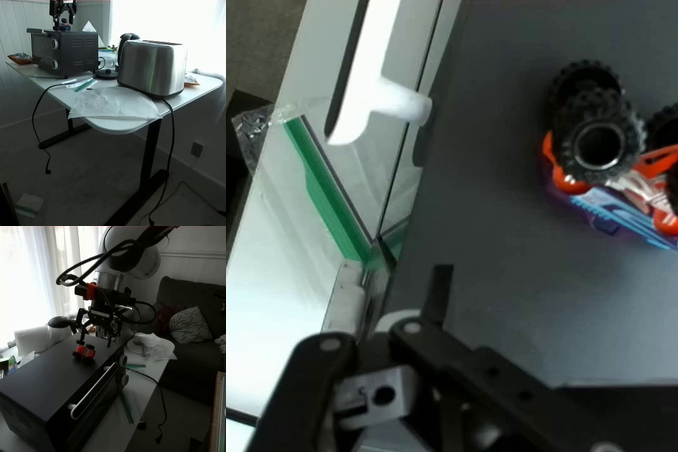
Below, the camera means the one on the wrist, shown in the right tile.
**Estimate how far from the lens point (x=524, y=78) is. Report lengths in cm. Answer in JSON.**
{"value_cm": 17.5}

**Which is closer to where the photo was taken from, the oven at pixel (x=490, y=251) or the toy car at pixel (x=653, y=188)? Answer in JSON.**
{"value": "toy car"}

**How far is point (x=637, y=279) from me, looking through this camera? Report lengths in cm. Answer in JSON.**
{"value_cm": 18.1}

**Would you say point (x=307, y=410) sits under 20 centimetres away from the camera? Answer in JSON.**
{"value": true}

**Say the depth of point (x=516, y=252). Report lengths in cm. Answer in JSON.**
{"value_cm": 17.8}

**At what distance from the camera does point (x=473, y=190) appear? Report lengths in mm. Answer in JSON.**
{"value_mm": 176}

